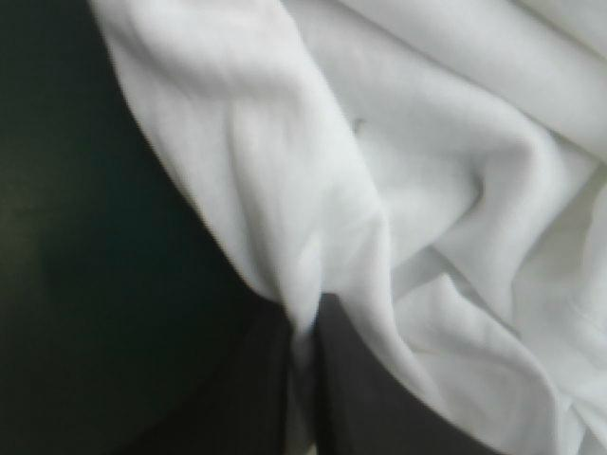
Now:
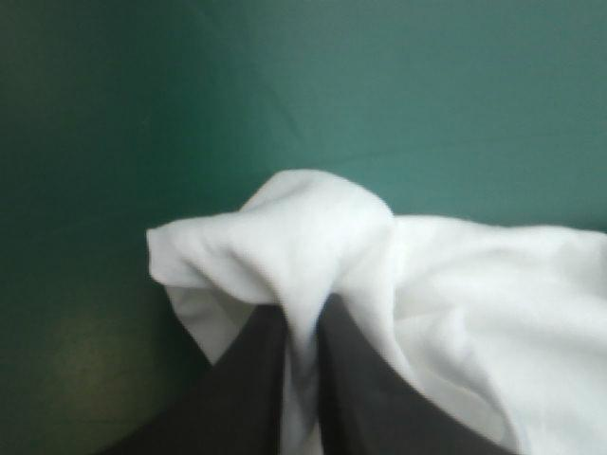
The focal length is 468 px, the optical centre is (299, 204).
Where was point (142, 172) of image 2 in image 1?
out of view
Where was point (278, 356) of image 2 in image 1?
on the gripper
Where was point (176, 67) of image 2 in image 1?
out of view
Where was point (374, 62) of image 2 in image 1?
out of view
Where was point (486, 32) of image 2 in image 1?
out of view
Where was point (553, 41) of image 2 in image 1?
out of view
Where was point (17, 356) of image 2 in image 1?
out of view
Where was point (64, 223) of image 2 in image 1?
out of view
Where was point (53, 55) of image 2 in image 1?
out of view
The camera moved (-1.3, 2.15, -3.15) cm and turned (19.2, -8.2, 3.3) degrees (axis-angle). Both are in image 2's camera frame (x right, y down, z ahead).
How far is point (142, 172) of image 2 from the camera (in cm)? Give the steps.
Match in image 1: out of view, so can't triangulate
Estimated depth ≈ 14.4 cm
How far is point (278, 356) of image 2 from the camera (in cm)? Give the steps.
Match in image 1: it moves with the camera, so can't triangulate
Estimated depth ≈ 9.2 cm
